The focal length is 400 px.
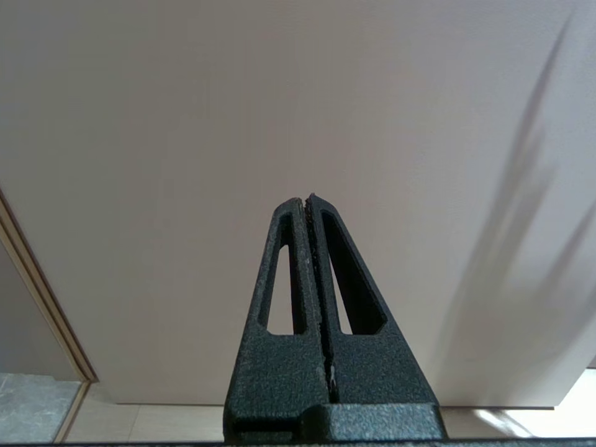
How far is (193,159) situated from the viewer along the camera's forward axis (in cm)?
52.1

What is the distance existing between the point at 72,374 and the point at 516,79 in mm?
954

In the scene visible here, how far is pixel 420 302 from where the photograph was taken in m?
0.680

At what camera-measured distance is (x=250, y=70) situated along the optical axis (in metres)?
0.459

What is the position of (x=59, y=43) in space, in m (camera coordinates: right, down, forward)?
(-0.267, -0.202, 0.437)

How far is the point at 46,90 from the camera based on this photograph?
1.529 ft

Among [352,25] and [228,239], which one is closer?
[352,25]

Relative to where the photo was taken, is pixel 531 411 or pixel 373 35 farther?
pixel 531 411

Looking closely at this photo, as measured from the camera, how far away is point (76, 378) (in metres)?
0.851

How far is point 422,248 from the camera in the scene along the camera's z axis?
612 millimetres

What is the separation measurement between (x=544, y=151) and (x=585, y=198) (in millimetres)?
103

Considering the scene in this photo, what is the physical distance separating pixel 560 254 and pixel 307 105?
441 millimetres

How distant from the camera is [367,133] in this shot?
50.6 cm

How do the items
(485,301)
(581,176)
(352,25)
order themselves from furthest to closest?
(485,301) > (581,176) > (352,25)

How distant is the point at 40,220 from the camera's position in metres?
0.576

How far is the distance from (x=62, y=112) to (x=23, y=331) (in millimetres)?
530

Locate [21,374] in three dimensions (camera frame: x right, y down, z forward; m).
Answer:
(-0.630, 0.344, 0.870)

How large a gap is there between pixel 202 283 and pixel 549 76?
537 mm

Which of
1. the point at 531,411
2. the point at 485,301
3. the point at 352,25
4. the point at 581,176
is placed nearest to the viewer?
the point at 352,25

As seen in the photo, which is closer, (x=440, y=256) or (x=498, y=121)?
(x=498, y=121)

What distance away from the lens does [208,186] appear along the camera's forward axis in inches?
21.41

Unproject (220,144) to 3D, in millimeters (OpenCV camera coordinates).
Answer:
(-99, -99, 509)

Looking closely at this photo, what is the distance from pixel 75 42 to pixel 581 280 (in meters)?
0.776
